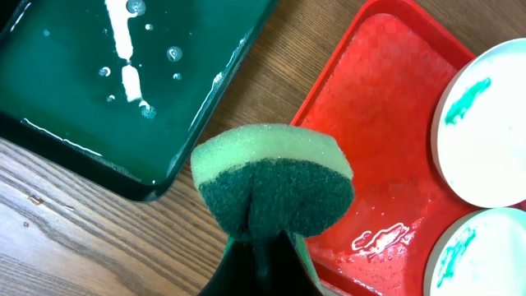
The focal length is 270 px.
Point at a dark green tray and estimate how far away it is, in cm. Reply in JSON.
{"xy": [113, 127], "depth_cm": 23.6}
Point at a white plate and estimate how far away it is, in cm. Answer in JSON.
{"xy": [477, 258], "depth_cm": 32.3}
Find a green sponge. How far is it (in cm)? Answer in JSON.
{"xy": [273, 173], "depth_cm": 7.5}
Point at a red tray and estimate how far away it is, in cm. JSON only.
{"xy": [399, 57], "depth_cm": 28.9}
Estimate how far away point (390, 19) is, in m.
0.284
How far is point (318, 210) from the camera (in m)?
0.088
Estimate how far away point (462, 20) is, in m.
0.307
